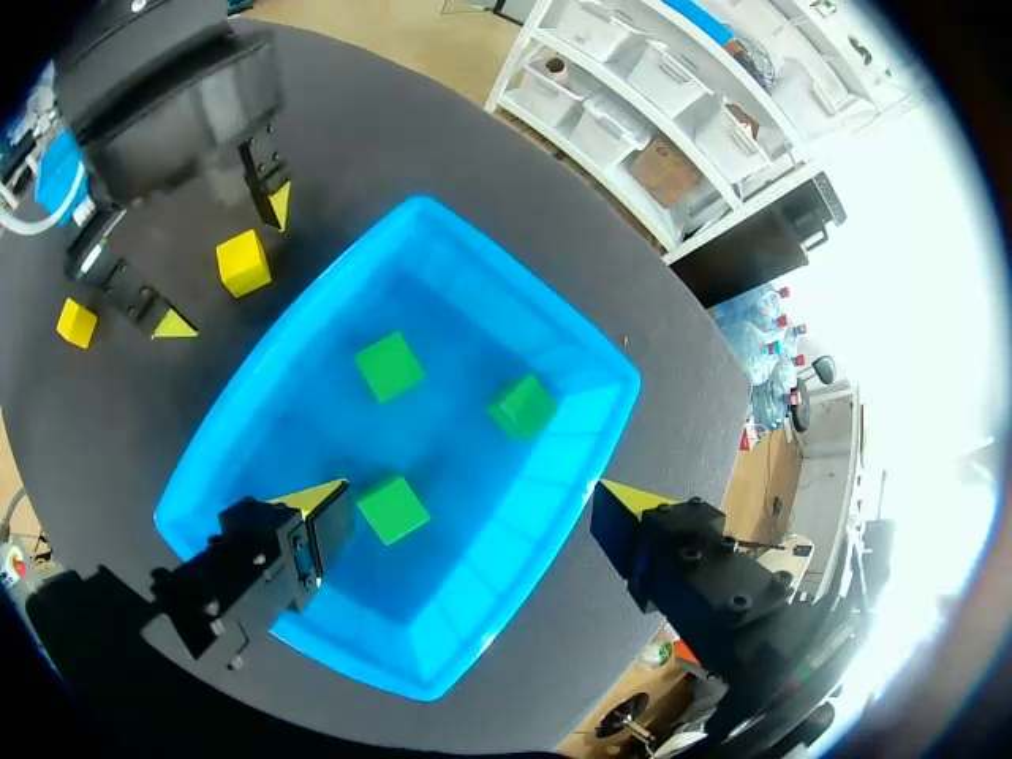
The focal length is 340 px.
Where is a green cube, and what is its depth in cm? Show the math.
Pixel: (391, 370)
Edge pixels: (376, 344), (404, 392)
Apparent size = √((404 − 376)² + (392 − 344)²) = 56 px
Physical size ≈ 3.0 cm
Distance = focal length × physical size ÷ apparent size = 340 × 3.0 ÷ 56 = 18.2 cm
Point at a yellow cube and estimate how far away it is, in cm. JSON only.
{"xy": [244, 269], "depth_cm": 16.2}
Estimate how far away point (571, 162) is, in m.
1.299
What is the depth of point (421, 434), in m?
0.200
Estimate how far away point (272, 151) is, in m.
0.132
